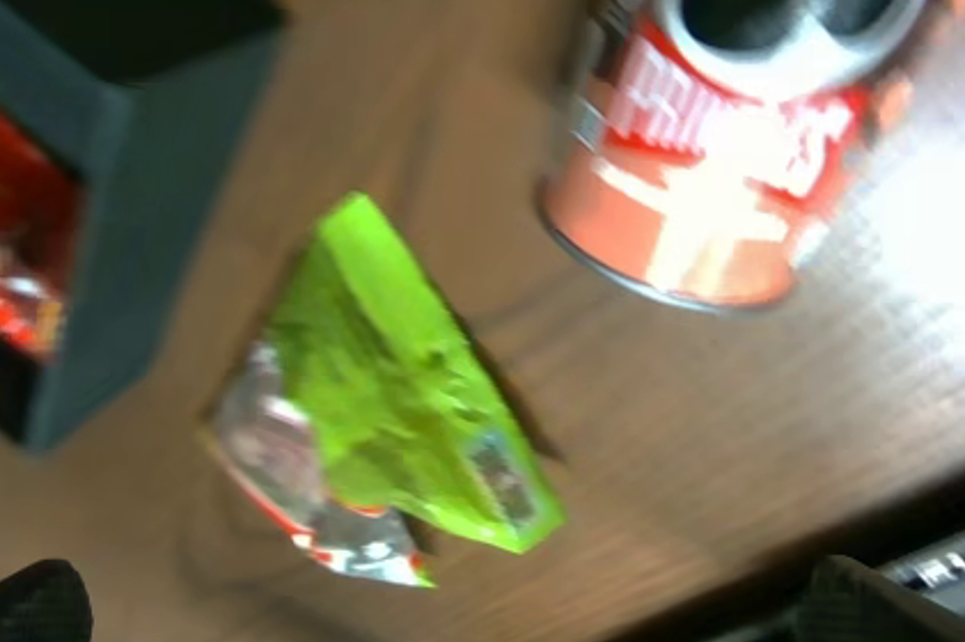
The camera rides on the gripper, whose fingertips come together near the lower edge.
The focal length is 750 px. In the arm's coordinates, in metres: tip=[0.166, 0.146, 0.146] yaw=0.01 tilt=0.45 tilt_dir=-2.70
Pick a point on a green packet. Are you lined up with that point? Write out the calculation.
Green packet: at (427, 455)
Spot straight below the gripper: (601, 288)
Offset right in the image ≈ -0.057 m
Offset up in the image ≈ -0.098 m
Image right, in the arm's axes = (cos(yaw), sin(yaw)) = (cos(0.01), sin(0.01)) = (1.000, 0.010)
Image up, in the arm's axes = (-sin(yaw), cos(yaw)) = (-0.010, 1.000)
Move = offset right × image right + offset up × image up = -0.057 × (1.000, 0.010) + (-0.098) × (-0.010, 1.000) = (-0.056, -0.099) m
Goal = tip + move = (0.166, 0.146) + (-0.056, -0.099) = (0.110, 0.047) m
Length of the move = √((-0.056)² + (-0.099)²) = 0.114 m
Lined up (within 0.02 m)? 0.114 ≥ 0.02, so no
